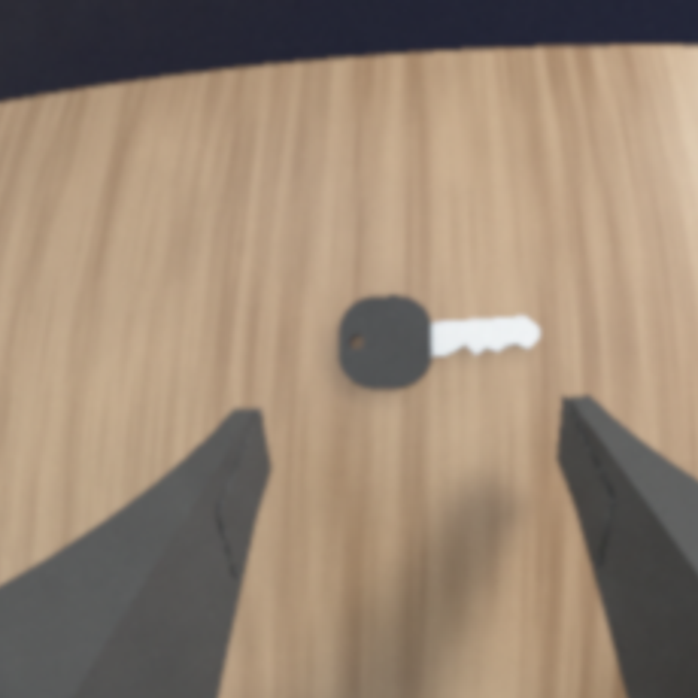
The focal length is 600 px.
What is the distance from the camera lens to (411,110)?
0.172 meters

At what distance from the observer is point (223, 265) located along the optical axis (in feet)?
0.574

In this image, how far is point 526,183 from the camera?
160 mm

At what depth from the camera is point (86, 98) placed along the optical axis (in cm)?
20.2

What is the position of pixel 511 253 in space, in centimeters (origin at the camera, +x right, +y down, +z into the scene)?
(4.5, -2.5, 15.8)

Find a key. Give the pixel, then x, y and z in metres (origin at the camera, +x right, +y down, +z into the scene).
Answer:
(414,341), at (0.017, -0.002, 0.156)

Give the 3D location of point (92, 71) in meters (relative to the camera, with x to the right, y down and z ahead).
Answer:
(-0.321, -0.319, 0.621)

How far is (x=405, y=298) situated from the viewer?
15.8 centimetres

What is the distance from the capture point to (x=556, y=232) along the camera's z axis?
156 millimetres

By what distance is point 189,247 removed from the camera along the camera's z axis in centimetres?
17.8

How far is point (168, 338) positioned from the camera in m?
0.174
